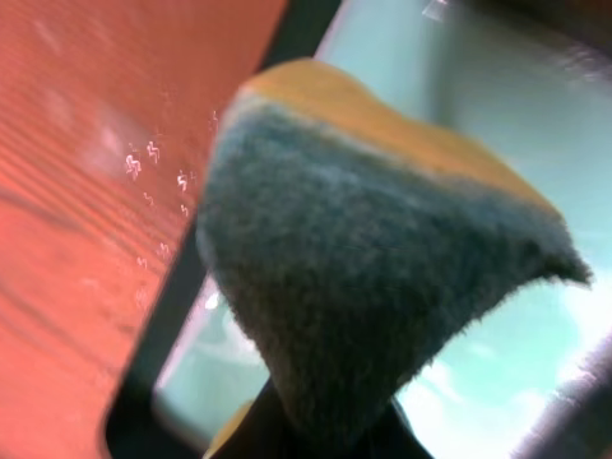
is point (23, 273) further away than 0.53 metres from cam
no
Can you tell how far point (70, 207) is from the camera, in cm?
It's about 22.9 centimetres away.
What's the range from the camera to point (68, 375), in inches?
Depth: 10.1 inches.
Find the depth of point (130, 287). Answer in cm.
Depth: 23.1 centimetres.
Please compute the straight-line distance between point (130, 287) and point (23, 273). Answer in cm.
They're about 7.1 centimetres apart.
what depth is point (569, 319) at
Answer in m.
Roughly 0.174 metres from the viewpoint.
